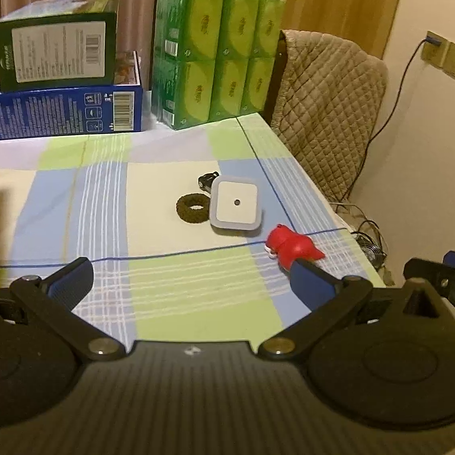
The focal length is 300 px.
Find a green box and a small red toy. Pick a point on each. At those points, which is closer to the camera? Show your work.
Green box: pixel (51, 43), depth ≈ 38.5 cm
Small red toy: pixel (285, 244), depth ≈ 32.8 cm
Compare the depths: 32.8 < 38.5
Answer: small red toy
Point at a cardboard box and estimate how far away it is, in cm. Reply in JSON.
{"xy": [87, 110], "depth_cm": 47.5}
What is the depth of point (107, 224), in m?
0.36
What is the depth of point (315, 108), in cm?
72.2
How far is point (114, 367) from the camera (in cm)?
5.2
